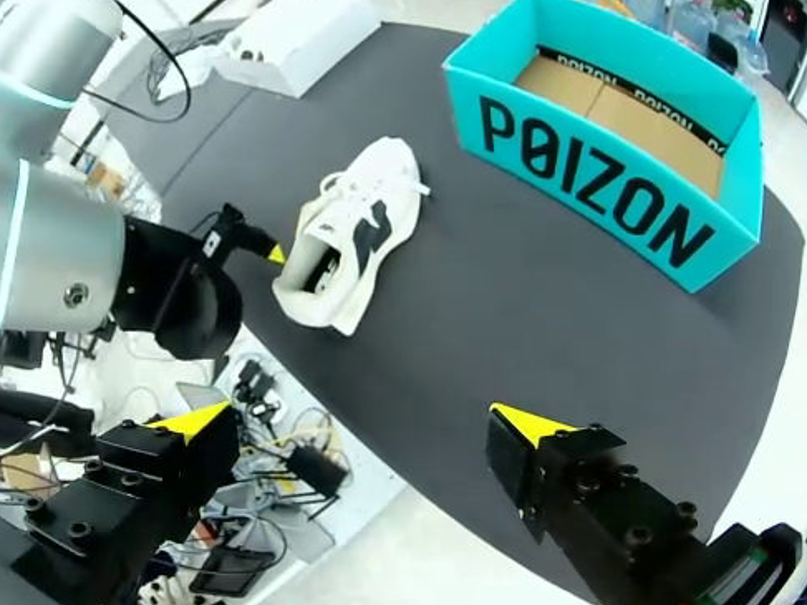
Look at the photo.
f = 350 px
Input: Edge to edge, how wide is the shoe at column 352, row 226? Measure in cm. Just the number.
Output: 12.4
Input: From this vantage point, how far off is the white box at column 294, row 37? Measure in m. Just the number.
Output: 0.693
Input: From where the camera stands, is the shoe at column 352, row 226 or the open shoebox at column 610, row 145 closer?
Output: open shoebox
